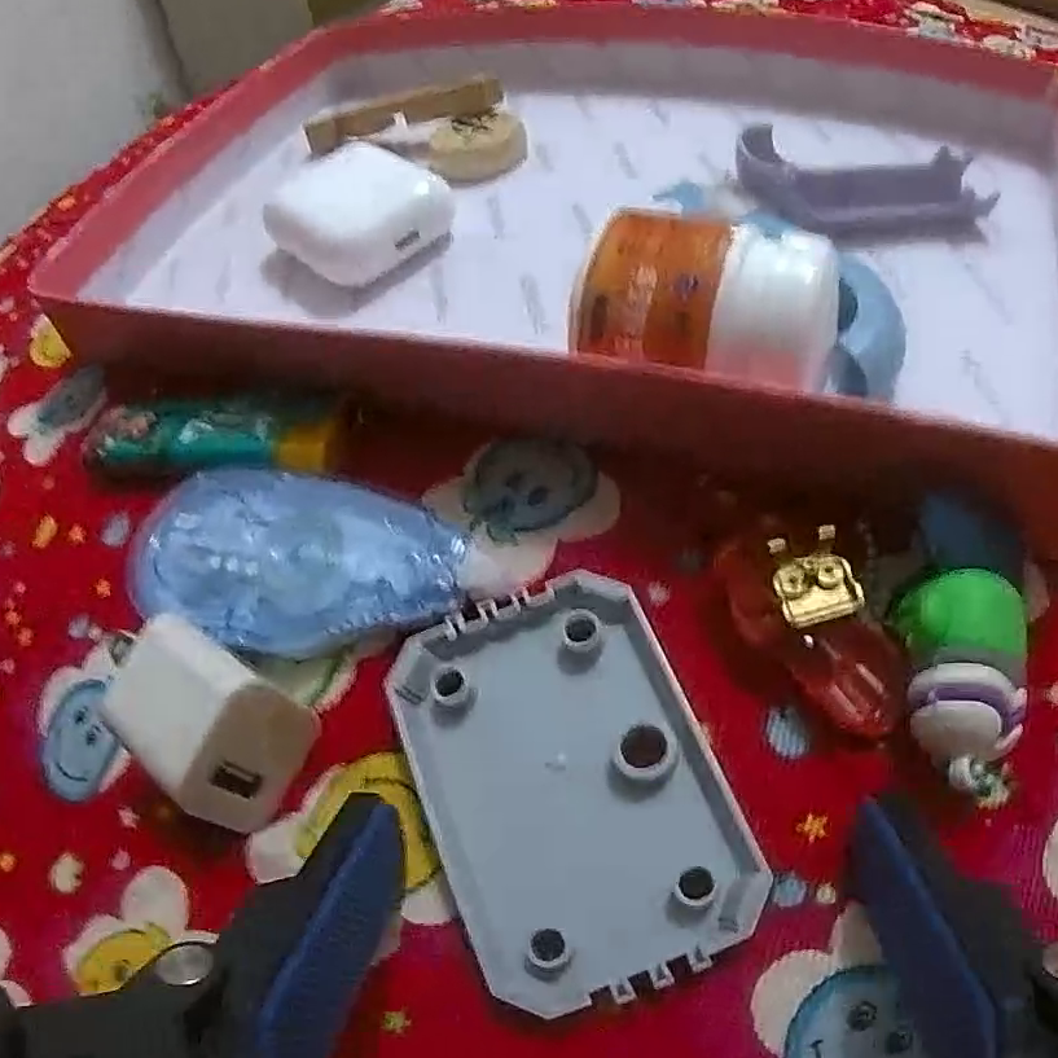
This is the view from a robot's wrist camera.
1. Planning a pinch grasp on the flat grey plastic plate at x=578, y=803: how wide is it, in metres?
Roughly 0.046 metres
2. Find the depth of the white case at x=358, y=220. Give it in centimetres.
Roughly 18.1 centimetres
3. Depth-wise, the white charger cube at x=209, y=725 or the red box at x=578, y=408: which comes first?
The white charger cube
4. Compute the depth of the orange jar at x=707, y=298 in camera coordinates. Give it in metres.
Roughly 0.126 metres
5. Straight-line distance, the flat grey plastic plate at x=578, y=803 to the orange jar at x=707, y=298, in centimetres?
Roughly 8.5 centimetres
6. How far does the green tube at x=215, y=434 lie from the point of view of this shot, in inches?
Roughly 6.4 inches
